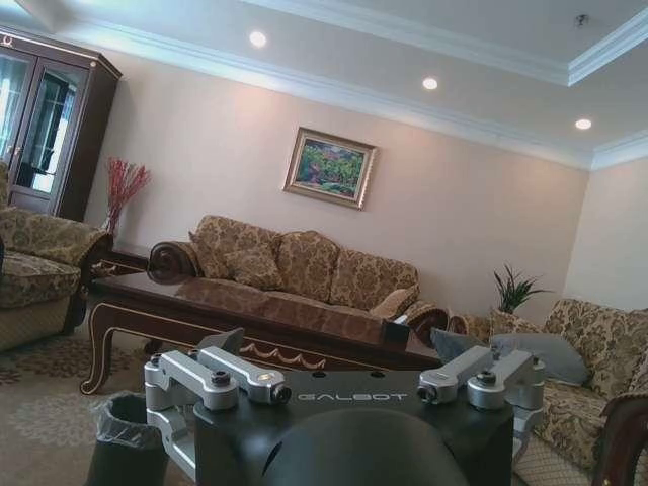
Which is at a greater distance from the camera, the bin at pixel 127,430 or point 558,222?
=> Point 558,222
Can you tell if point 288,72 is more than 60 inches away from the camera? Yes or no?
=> Yes
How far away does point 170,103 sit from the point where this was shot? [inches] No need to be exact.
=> 149 inches
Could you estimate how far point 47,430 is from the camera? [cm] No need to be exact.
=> 140 centimeters
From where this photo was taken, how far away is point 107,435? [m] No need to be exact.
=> 1.09 meters
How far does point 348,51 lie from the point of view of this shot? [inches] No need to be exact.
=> 127 inches
